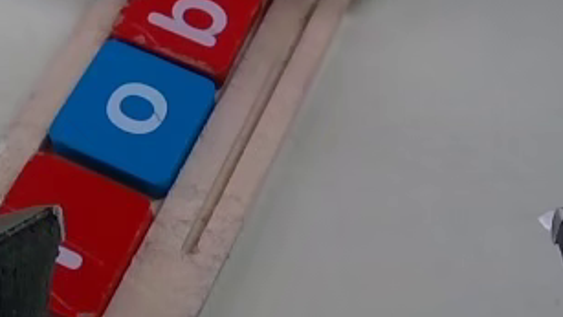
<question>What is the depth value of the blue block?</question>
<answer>Approx. 16.7 cm.</answer>
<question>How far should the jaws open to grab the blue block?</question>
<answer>Approx. 3.1 cm.</answer>
